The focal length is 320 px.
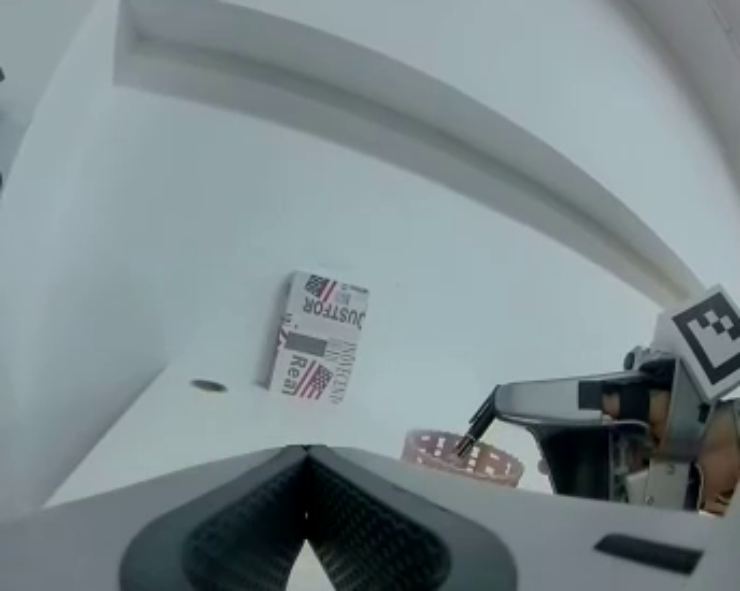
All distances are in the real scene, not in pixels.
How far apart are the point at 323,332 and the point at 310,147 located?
418 millimetres

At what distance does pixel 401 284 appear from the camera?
778 millimetres

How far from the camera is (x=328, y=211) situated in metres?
0.70

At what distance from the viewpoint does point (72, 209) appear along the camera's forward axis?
47.3 cm

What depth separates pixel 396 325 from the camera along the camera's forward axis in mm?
773

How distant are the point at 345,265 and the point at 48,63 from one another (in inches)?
27.93

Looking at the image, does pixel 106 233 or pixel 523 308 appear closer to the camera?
pixel 106 233

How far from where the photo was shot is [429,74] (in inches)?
25.07

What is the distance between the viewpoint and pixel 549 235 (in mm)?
1010

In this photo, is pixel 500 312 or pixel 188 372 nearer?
pixel 188 372

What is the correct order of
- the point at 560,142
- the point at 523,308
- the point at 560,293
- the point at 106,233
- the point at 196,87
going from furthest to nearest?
the point at 560,293 → the point at 523,308 → the point at 560,142 → the point at 196,87 → the point at 106,233

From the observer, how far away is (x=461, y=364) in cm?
85.4

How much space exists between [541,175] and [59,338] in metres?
1.32

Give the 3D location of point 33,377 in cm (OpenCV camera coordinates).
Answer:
(-66.4, 17.9, 43.2)

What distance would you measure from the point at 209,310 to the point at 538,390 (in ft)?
1.90

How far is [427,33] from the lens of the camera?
2.106ft

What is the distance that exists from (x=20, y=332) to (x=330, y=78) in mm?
870

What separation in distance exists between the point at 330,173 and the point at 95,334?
615mm

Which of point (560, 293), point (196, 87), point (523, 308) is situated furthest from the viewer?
point (560, 293)

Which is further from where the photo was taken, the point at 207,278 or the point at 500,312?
the point at 500,312

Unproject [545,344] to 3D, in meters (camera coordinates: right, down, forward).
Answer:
(0.554, 0.156, 0.996)

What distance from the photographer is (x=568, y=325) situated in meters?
1.05

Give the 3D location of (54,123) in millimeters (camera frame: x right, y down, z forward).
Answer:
(-536, -306, 357)
